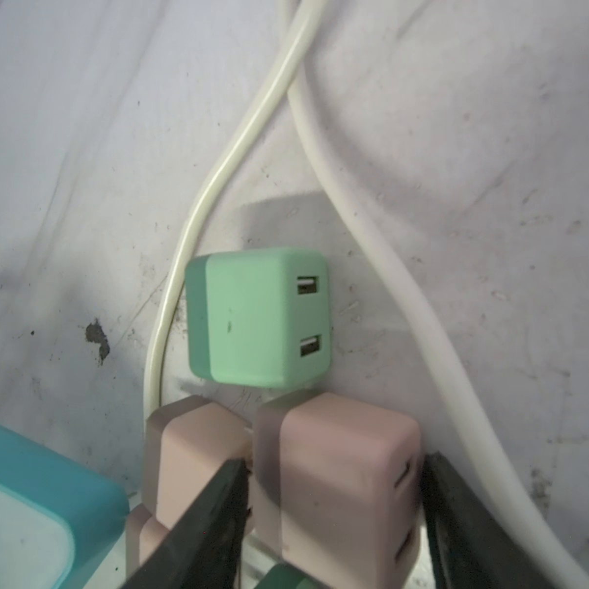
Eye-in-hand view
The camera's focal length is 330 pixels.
- If you crop this photo from the top edge downward, is the green plug @ [258, 318] the last of the two to be cut away, compared with the pink plug @ [339, 485]?
1. no 2. yes
- 1.
- Cutting away the image from the bottom up, is the pink plug @ [339, 485] gone before the green plug @ [258, 318]?
1. no 2. yes
- 2.
